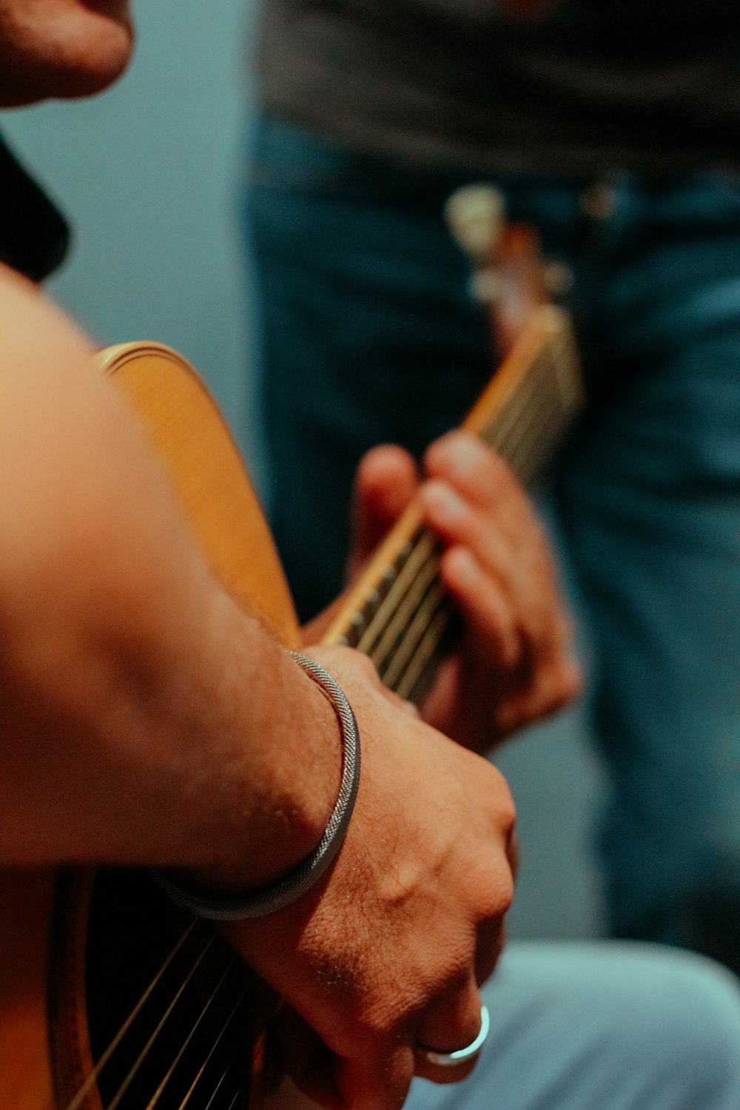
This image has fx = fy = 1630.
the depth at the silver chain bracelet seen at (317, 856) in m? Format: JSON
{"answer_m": 0.441}
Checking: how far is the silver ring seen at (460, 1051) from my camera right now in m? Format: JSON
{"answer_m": 0.486}
